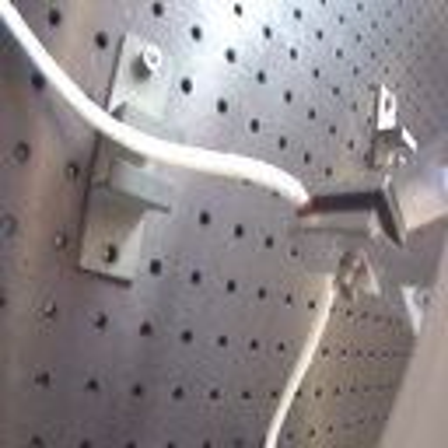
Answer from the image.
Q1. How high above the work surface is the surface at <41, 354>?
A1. Its height is 0.0 centimeters.

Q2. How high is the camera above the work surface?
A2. The camera is at 16.7 centimeters.

